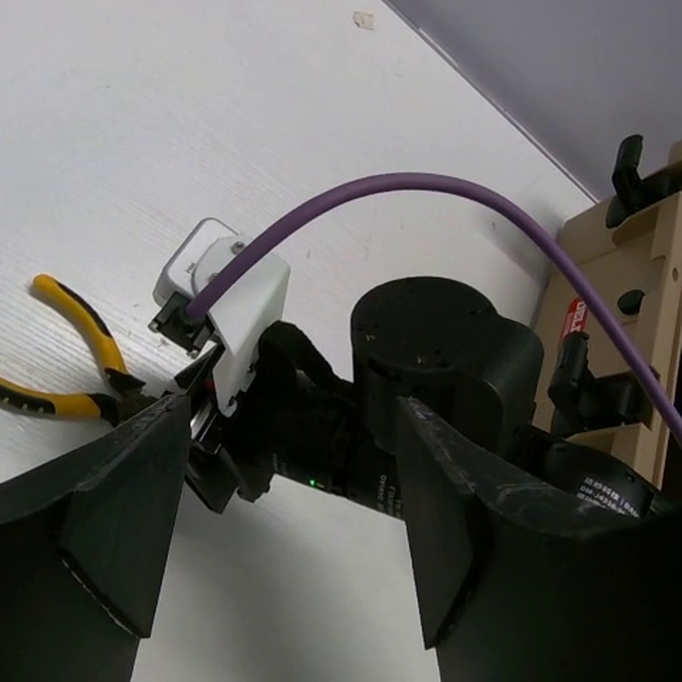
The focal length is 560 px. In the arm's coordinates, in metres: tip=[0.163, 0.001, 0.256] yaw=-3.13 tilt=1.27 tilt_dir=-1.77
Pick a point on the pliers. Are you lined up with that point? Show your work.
Pliers: at (91, 405)
Going straight down, the gripper lands at: (91, 478)
Offset right in the image ≈ -0.007 m
Offset up in the image ≈ 0.043 m
Image right, in the arm's axes = (cos(yaw), sin(yaw)) = (cos(-3.13), sin(-3.13)) = (-1.000, -0.012)
Image up, in the arm's axes = (-sin(yaw), cos(yaw)) = (0.012, -1.000)
Move = offset right × image right + offset up × image up = -0.007 × (-1.000, -0.012) + 0.043 × (0.012, -1.000) = (0.008, -0.043) m
New position = tip + move = (0.163, 0.001) + (0.008, -0.043) = (0.171, -0.042) m
Distance to move = √(0.008² + (-0.043)²) = 0.044 m
Lined up (within 0.02 m)? 0.044 ≥ 0.02, so no
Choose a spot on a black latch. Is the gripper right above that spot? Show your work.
Black latch: at (591, 404)
Going straight down, the gripper lands at: (91, 478)
Offset right in the image ≈ 0.315 m
Offset up in the image ≈ 0.056 m
Image right, in the arm's axes = (cos(yaw), sin(yaw)) = (cos(-3.13), sin(-3.13)) = (-1.000, -0.012)
Image up, in the arm's axes = (-sin(yaw), cos(yaw)) = (0.012, -1.000)
Move = offset right × image right + offset up × image up = 0.315 × (-1.000, -0.012) + 0.056 × (0.012, -1.000) = (-0.314, -0.060) m
New position = tip + move = (0.163, 0.001) + (-0.314, -0.060) = (-0.151, -0.059) m
Distance to move = √((-0.314)² + (-0.060)²) = 0.320 m
Lined up (within 0.02 m)? 0.320 ≥ 0.02, so no
